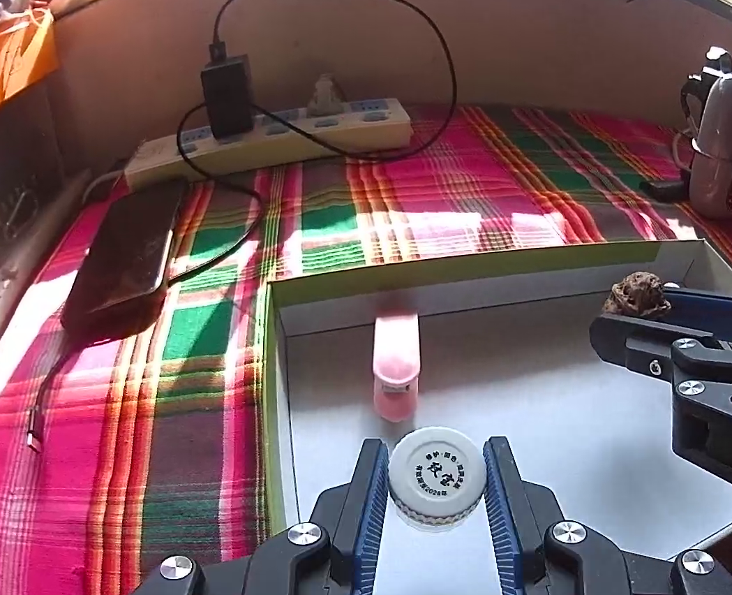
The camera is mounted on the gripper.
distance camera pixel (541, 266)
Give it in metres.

about 0.193 m

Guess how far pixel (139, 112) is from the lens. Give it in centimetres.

about 41.0 cm

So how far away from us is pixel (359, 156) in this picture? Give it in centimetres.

about 33.5 cm

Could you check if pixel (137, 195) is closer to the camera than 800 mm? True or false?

true

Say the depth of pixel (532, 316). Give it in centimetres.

about 20.1 cm

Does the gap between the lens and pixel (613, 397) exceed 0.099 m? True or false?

true

